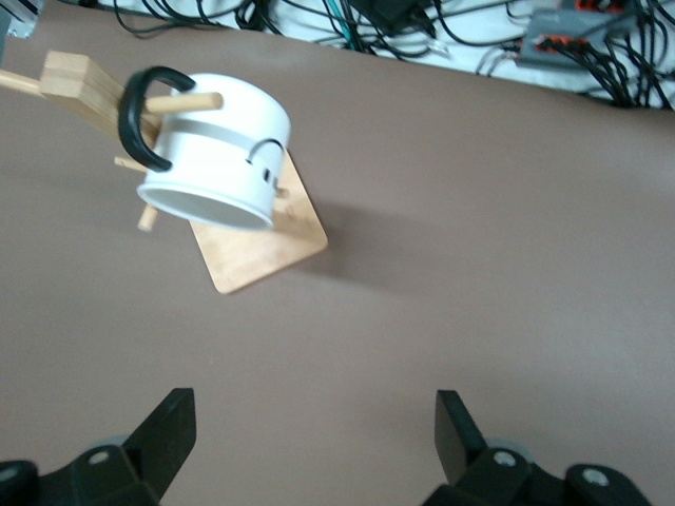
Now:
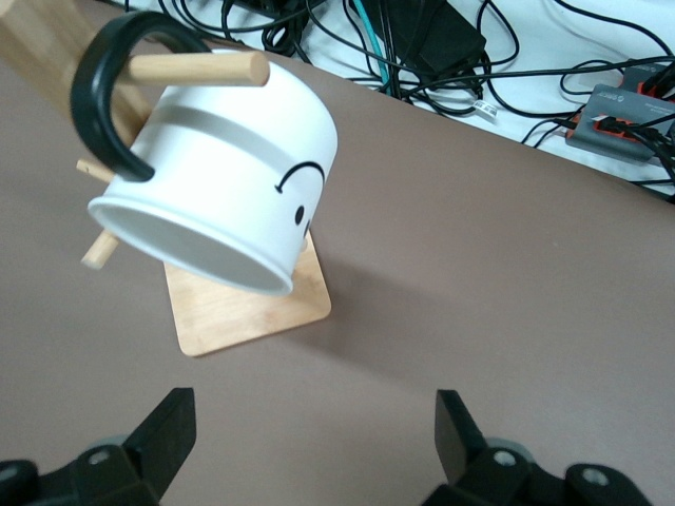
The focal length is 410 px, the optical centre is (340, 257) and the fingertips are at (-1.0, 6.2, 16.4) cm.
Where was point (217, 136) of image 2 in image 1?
[205, 135]
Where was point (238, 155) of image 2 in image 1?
[220, 144]
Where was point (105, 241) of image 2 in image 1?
[150, 212]
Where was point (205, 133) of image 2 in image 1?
[197, 134]
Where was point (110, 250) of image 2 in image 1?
[153, 217]
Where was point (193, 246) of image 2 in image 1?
[206, 205]
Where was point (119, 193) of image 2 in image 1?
[154, 180]
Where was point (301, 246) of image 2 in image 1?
[274, 195]
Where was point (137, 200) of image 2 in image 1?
[165, 183]
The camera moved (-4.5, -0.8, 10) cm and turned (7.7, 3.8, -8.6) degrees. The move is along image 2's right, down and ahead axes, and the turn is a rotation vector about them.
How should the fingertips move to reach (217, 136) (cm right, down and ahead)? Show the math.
Match in image 1: (205, 135)
Lens distortion: small
Without the rotation = (205, 135) rotated by (-7.7, -3.8, 8.6) degrees = (195, 170)
Parallax in y = 170 - 136 = 34 px
Pixels from centre = 170 - 257 = -87 px
Depth = (focal length × move down - pixels from centre × move ahead) / parallax = (410 × (-0.8) - (-87) × 10) / 34 = (-328 - (-870)) / 34 = 542 / 34 = 15.9 cm
Right of the camera = (x - centre x) × depth / focal length = (217 - 340) × 15.9 / 410 = -4.8 cm
Down from the camera = (y - centre y) × depth / focal length = (136 - 257) × 15.9 / 410 = -4.7 cm
From the fingertips = (right, down, depth) - fingertips = (-4.8, -4.7, 15.9) - (-1.0, 6.2, 16.4) = (-3.8, -10.9, -0.5) cm
Would closing now pinch that exact spot? no
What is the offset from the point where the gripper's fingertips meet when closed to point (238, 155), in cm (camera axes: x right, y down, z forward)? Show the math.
Match in image 1: (220, 144)
Lens distortion: small, but there's too little parallax to triangulate reliably
Depth by eye ≈ 15.8 cm
Right of the camera = (x - centre x) × depth / focal length = (238 - 340) × 15.8 / 410 = -3.9 cm
Down from the camera = (y - centre y) × depth / focal length = (155 - 257) × 15.8 / 410 = -3.9 cm
From the fingertips = (right, down, depth) - fingertips = (-3.9, -3.9, 15.8) - (-1.0, 6.2, 16.4) = (-2.9, -10.1, -0.6) cm
Would closing now pinch that exact spot? no
